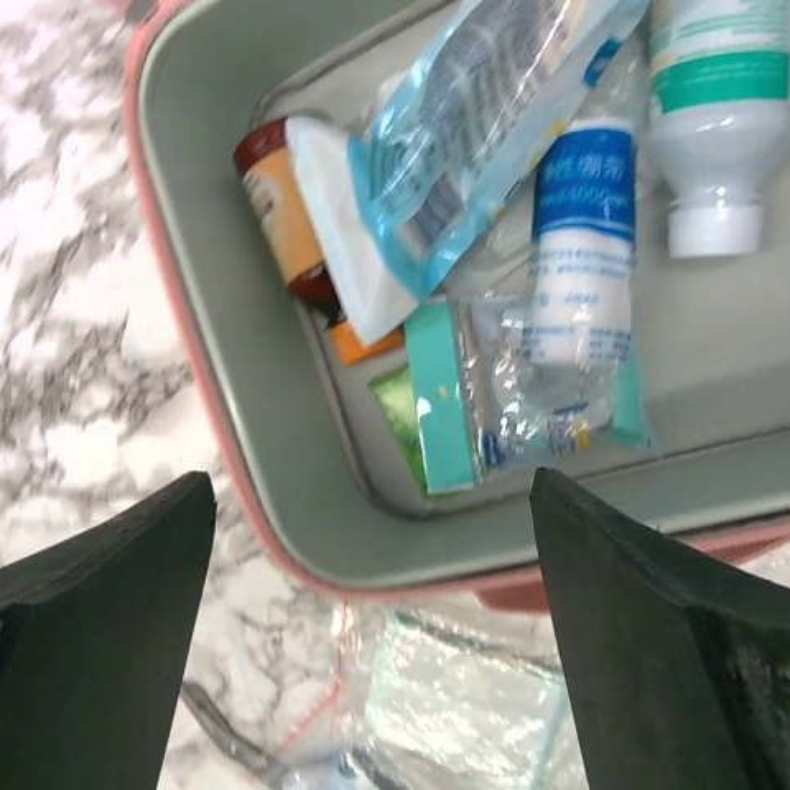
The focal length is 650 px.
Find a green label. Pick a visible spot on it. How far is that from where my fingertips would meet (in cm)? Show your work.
Where the fingertips would meet: at (371, 484), depth ≈ 14.9 cm
Green label: at (734, 74), depth ≈ 19.4 cm
Forward = object depth - fingertip depth = 19.4 - 14.9 = 4.5 cm
Right of the fingertips ≈ 10.9 cm
Down from the fingertips ≈ -11.8 cm
Straight-line distance = sqrt(forward^2 + right^2 + down^2) = sqrt(4.5^2 + 10.9^2 + (-11.8)^2) = 16.7 cm
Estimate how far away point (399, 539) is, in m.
0.272
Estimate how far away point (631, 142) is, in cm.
20.9
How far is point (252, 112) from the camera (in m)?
0.291
